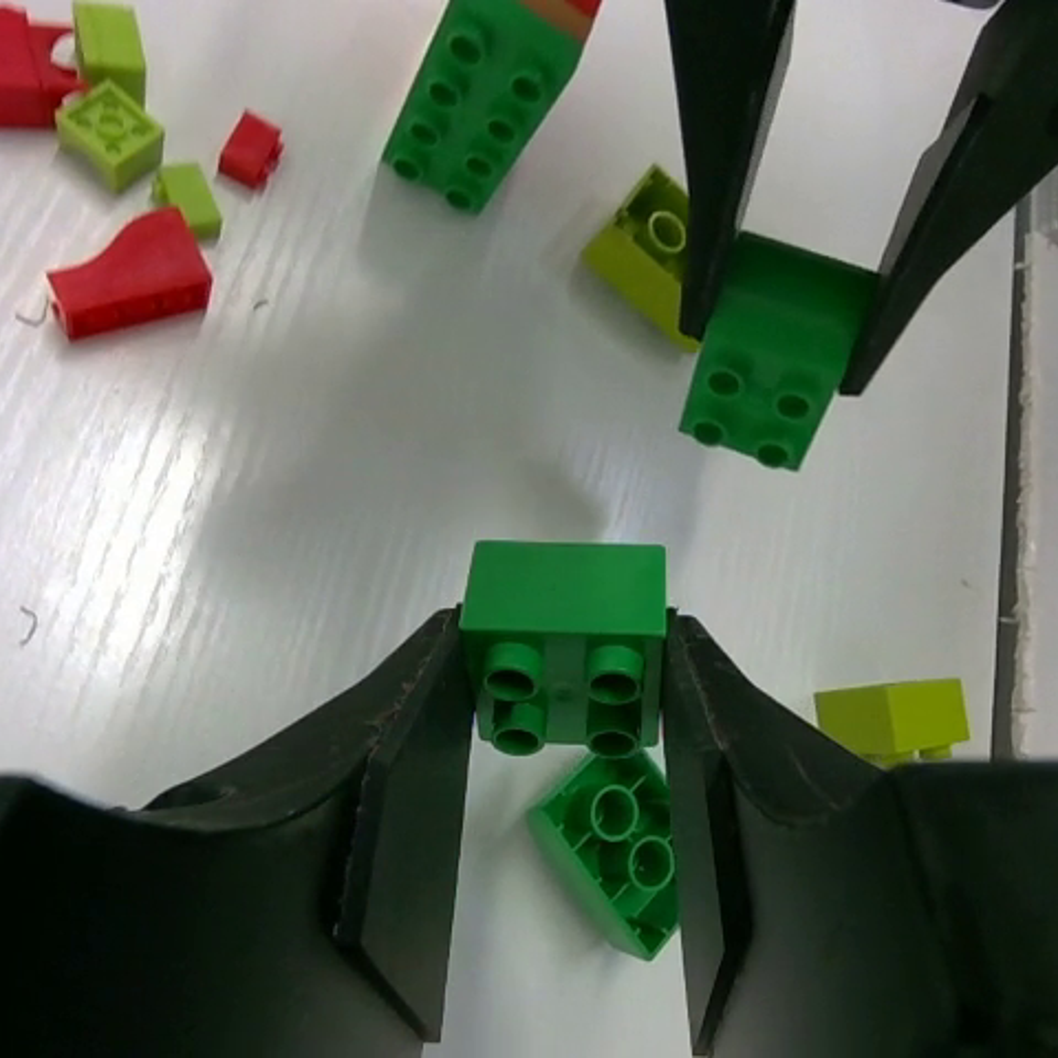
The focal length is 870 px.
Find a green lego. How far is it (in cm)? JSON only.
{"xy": [563, 627], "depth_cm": 13.0}
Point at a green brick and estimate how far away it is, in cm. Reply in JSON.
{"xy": [783, 329], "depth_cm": 18.4}
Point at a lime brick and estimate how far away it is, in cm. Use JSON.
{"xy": [635, 252], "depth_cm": 25.2}
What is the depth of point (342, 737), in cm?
9.2
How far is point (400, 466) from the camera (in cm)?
22.4
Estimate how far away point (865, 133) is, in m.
0.350
